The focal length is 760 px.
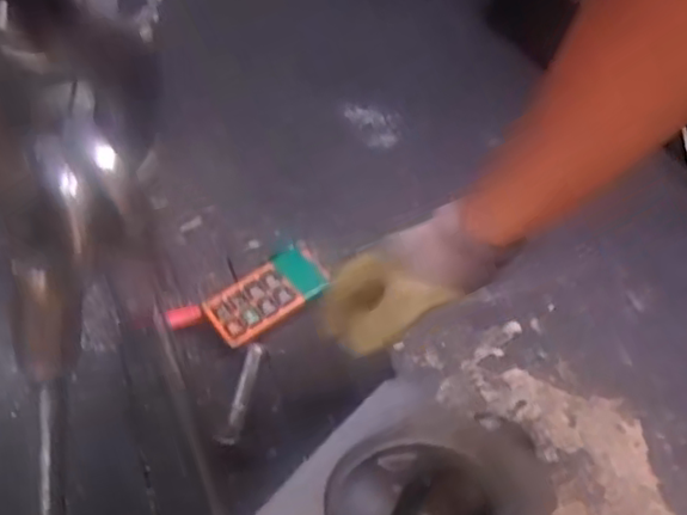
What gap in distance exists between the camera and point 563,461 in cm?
116.2

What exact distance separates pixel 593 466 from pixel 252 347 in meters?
0.59

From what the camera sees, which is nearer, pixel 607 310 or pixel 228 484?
pixel 228 484

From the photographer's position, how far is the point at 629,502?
111.8 cm

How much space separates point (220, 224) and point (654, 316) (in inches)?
34.93

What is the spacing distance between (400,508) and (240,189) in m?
1.16

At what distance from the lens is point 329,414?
87.3cm

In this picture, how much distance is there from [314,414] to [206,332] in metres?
0.17

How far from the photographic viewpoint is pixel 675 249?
4.808ft

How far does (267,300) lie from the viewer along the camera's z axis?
941 millimetres

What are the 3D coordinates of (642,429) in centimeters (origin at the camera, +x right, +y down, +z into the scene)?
(48.7, 28.1, 123.1)

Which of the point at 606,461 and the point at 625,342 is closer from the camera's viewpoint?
the point at 606,461

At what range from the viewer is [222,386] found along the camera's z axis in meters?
0.91

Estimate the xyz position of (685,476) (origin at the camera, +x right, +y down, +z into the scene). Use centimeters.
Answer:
(52.6, 33.7, 116.1)

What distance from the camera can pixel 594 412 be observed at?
4.114 feet

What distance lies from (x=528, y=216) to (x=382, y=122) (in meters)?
1.48

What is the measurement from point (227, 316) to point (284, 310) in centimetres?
7.1

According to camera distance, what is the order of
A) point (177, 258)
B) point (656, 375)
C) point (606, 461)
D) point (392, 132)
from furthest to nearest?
point (392, 132)
point (177, 258)
point (656, 375)
point (606, 461)

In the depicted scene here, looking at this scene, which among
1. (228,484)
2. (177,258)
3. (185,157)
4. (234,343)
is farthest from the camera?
(185,157)

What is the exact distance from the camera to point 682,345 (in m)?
1.36

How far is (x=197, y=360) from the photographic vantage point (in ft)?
3.00

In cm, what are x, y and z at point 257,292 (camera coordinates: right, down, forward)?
(-10.7, 4.3, 94.4)
